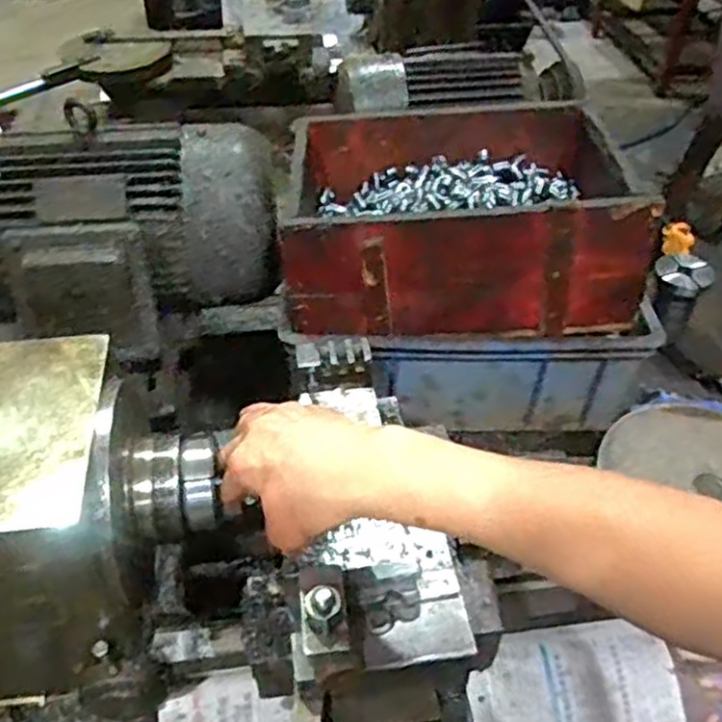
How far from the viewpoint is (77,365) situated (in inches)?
18.26

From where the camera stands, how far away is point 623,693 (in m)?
0.592

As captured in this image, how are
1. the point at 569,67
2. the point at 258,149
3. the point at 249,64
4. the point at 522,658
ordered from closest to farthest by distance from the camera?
the point at 522,658, the point at 258,149, the point at 569,67, the point at 249,64

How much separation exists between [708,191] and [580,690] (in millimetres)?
2004

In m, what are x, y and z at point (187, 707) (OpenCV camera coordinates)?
(-0.140, 0.278, 0.575)

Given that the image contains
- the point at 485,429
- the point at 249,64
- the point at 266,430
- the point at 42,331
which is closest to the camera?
the point at 266,430

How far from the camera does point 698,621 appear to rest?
307 mm

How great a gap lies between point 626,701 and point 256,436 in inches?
15.97

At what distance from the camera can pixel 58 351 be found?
47.4 centimetres

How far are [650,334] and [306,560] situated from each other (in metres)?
0.465

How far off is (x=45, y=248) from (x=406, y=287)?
0.333 meters

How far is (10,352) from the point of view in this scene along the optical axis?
1.554 feet

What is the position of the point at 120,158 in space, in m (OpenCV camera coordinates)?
(-0.234, -0.197, 0.696)

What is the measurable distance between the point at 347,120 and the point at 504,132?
0.185 metres

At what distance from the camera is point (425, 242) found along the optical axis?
0.670 metres

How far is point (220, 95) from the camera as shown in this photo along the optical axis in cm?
122.7

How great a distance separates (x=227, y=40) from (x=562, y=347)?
0.941 m

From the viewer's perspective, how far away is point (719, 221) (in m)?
2.208

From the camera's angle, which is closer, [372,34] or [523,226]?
[523,226]

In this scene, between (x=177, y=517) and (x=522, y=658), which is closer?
(x=177, y=517)

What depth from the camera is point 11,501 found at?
1.299 ft

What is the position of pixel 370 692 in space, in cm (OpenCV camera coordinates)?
(0.6, 21.2, 45.7)

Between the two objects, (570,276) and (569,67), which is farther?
(569,67)
